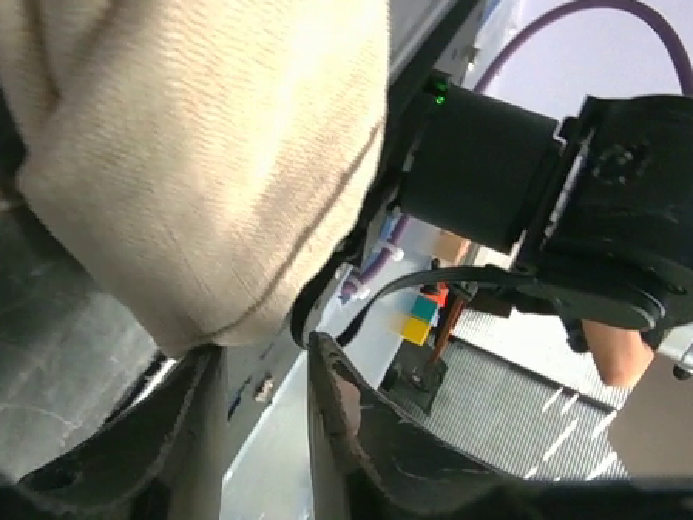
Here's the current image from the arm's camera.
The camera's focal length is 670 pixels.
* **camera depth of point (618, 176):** 10.3 in
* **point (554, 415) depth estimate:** 172.8 in
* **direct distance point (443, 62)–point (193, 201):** 9.5 in
